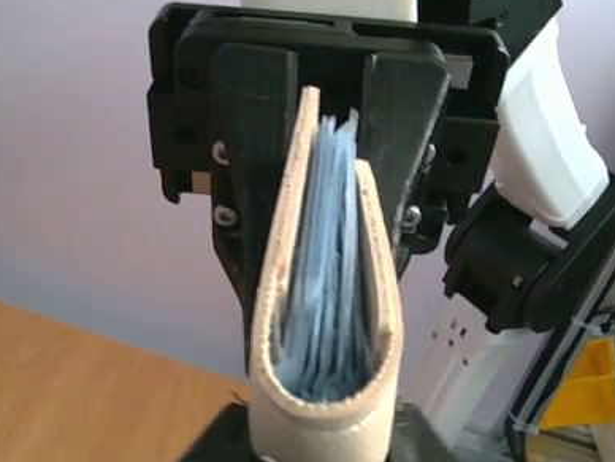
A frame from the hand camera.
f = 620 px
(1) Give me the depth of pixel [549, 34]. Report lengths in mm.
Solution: Roughly 307 mm from the viewpoint.
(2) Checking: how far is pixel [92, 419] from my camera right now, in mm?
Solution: Approximately 696 mm.
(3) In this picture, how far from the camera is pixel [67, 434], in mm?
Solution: Around 667 mm.
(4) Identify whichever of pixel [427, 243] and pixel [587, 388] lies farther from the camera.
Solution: Pixel [587, 388], by depth.
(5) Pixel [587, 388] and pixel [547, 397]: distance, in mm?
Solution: Somewhere around 68 mm.
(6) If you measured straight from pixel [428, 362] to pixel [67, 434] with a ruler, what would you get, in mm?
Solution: approx 402 mm
